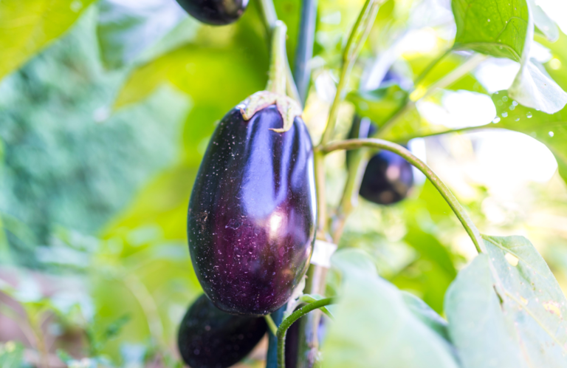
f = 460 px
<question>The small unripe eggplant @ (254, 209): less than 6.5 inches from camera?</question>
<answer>no</answer>
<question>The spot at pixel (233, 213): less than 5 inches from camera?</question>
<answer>no</answer>
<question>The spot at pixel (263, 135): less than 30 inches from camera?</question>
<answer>yes</answer>
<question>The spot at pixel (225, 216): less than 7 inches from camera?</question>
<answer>no</answer>
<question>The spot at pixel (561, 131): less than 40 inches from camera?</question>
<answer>yes</answer>
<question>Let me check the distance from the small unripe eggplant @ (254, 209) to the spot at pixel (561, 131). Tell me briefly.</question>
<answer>My estimate is 11.9 inches.</answer>
